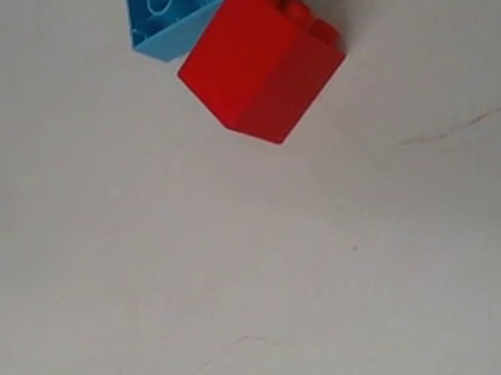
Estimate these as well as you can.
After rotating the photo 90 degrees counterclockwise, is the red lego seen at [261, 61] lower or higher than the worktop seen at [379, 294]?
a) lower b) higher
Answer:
a) lower
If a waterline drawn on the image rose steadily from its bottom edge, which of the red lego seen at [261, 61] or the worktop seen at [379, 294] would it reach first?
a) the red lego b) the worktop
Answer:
b) the worktop
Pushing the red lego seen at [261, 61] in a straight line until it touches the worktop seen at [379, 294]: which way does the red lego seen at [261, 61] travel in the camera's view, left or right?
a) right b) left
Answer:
a) right
